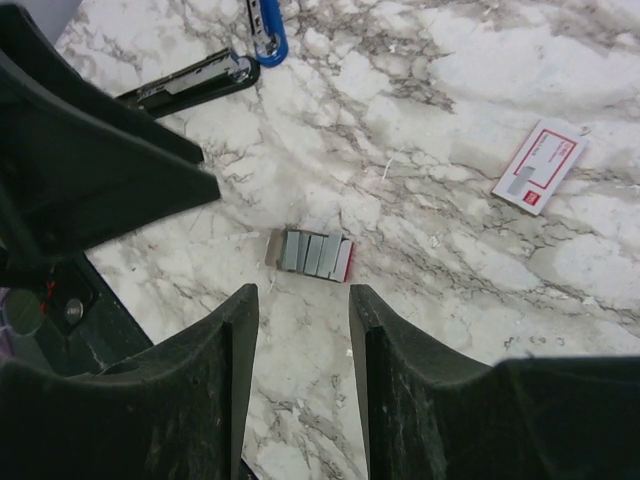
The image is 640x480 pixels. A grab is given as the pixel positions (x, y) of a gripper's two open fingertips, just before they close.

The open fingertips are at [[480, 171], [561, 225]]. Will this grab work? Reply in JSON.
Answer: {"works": true}

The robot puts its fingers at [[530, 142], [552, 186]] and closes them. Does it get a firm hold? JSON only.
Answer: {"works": false, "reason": "too_narrow"}

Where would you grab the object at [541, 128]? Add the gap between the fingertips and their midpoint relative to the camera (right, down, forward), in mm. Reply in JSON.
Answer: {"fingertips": [[502, 153], [574, 188]], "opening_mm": 60, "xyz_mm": [173, -58, 314]}

